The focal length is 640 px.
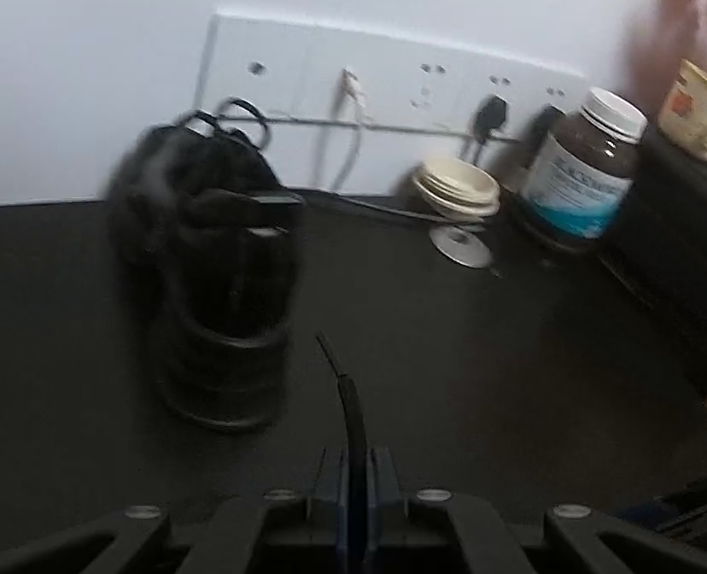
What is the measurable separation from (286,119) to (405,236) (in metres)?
0.152

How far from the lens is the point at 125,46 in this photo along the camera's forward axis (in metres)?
0.438

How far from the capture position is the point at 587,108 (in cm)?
58.3

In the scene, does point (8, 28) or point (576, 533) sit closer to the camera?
point (576, 533)

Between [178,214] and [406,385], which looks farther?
[406,385]

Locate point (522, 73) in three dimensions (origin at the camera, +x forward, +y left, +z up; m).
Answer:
(0.618, -0.174, 0.222)

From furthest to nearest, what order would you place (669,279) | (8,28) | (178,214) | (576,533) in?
(669,279) → (8,28) → (178,214) → (576,533)

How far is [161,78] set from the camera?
1.536 feet

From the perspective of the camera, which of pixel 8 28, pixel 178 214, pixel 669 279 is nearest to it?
pixel 178 214

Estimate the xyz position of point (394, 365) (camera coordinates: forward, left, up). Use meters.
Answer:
(0.452, -0.029, -0.055)

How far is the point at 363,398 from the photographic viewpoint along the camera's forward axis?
1.375ft

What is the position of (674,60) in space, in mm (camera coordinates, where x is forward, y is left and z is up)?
(699, -404, 290)

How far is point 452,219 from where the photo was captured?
0.614m

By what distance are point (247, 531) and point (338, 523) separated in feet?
0.061

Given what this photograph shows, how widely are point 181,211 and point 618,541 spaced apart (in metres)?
0.285

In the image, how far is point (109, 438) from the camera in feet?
1.101

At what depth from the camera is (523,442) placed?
0.430m

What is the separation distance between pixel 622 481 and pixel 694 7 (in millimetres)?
582

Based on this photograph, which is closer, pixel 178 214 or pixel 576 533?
pixel 576 533

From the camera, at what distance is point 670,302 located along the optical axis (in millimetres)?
602

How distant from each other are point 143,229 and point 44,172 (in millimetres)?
121

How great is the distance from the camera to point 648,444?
1.529 ft

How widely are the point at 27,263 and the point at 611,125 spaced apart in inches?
20.72
